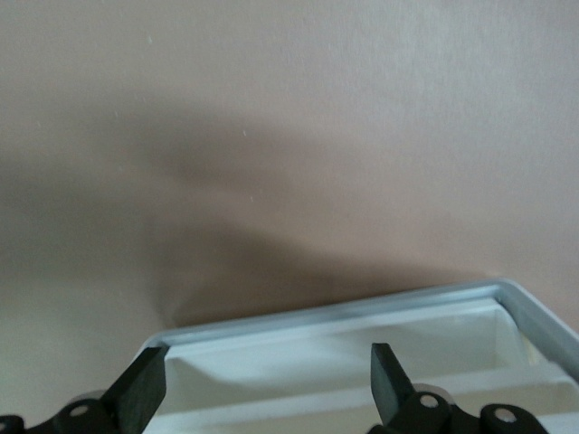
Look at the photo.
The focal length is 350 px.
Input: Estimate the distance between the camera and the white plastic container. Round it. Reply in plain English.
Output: Looks like 25 centimetres.
